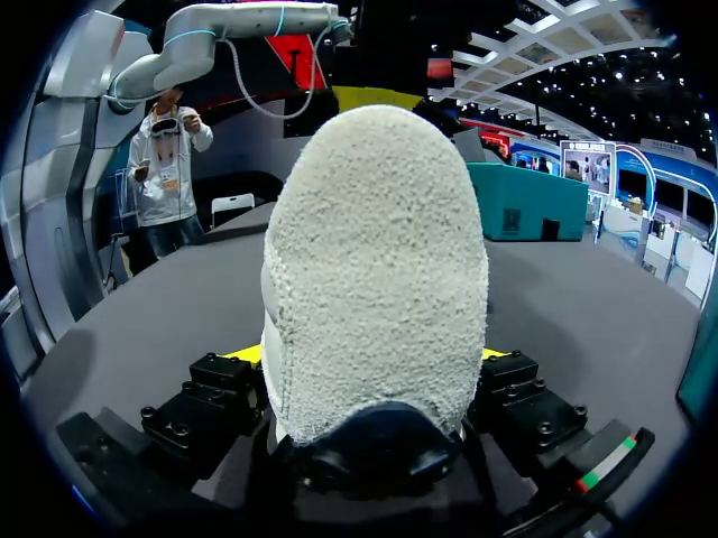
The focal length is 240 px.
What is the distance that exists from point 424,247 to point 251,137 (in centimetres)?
291.8

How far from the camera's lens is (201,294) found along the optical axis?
221 millimetres

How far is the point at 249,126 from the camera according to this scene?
7.296 ft

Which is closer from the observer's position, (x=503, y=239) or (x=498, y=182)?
(x=498, y=182)

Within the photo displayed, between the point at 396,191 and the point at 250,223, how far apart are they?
1.925ft

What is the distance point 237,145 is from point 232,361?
2.948 m

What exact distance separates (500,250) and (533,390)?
0.338 m

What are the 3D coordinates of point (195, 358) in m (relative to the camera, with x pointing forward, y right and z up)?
(0.131, -0.124, -0.074)

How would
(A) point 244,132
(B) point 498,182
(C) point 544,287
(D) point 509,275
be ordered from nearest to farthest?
(C) point 544,287
(D) point 509,275
(B) point 498,182
(A) point 244,132

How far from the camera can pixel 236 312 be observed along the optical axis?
0.638ft

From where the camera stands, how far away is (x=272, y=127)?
225.7 cm

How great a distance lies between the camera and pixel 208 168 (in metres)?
2.294

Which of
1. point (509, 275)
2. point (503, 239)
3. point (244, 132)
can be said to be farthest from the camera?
point (244, 132)

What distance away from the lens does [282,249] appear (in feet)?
0.177

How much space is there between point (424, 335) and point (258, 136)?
2.896 metres

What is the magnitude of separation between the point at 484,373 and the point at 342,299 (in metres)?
0.062

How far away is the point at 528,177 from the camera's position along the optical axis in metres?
0.341

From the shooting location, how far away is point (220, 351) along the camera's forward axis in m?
0.143

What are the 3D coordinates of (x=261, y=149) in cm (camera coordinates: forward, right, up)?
(232.4, -115.6, 122.6)

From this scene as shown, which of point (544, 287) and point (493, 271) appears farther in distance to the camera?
point (493, 271)

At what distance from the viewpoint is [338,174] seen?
0.052m

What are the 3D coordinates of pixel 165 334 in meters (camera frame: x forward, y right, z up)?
(0.148, -0.176, -0.068)

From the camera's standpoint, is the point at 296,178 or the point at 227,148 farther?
the point at 227,148
